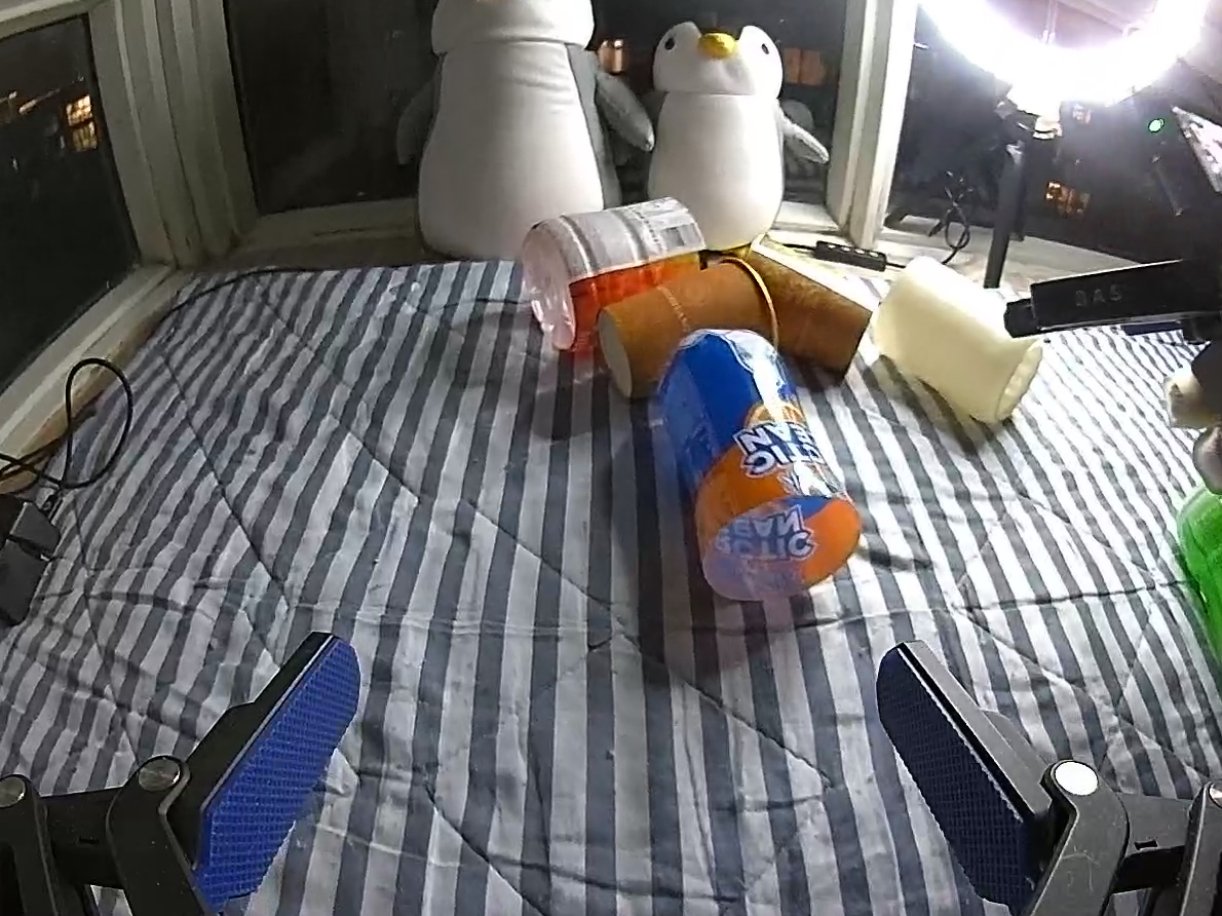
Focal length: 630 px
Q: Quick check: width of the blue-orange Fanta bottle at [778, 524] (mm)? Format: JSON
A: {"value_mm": 58}
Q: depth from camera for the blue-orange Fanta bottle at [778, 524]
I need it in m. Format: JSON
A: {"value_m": 0.229}
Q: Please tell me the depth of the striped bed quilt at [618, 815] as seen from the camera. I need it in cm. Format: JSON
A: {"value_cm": 18.9}
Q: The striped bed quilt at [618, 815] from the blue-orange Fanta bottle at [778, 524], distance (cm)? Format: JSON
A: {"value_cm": 12.0}
